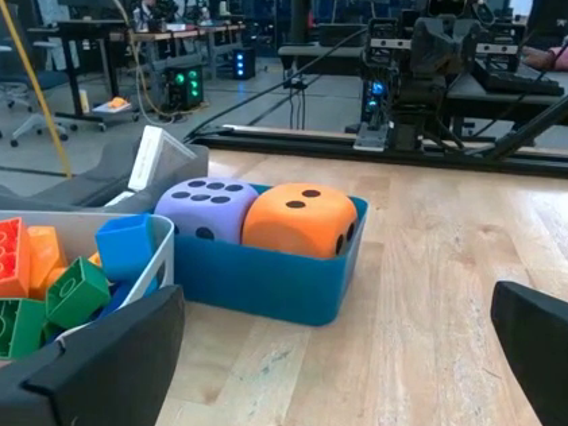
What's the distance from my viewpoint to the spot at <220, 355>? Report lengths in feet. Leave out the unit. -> 1.0
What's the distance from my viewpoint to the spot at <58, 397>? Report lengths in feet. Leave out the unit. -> 0.2
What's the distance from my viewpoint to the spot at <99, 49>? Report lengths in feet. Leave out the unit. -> 14.0
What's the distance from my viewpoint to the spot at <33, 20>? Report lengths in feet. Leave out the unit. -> 12.9
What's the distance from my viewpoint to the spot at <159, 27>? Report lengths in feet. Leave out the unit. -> 15.0
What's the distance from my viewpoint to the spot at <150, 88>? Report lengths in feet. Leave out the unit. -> 15.1
